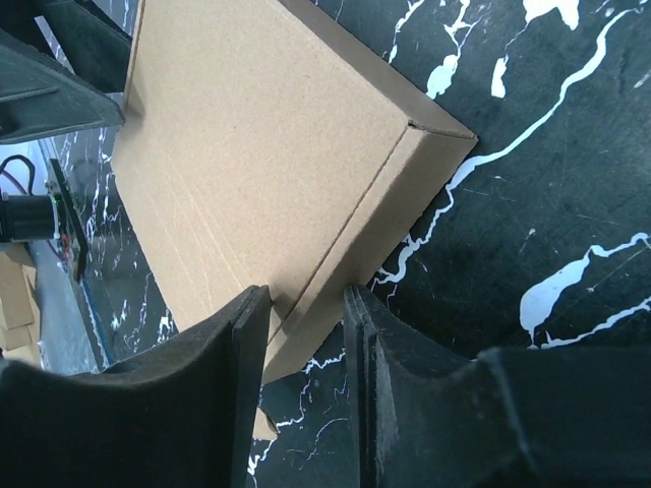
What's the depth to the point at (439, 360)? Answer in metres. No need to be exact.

That's 0.08 metres.

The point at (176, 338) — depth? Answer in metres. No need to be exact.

It's about 0.09 metres away.

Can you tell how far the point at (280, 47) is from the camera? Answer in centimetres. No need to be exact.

Approximately 14 centimetres.

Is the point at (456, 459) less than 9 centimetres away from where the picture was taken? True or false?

true

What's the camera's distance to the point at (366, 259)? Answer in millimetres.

138 millimetres, roughly.

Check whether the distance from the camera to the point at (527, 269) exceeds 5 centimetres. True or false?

true

